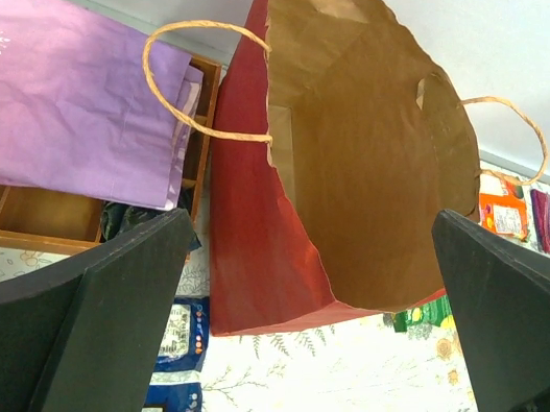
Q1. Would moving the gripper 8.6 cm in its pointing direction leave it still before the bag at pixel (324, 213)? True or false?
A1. True.

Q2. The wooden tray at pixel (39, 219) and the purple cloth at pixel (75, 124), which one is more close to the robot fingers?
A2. The purple cloth.

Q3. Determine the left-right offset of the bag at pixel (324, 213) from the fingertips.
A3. Right: 0.8 cm.

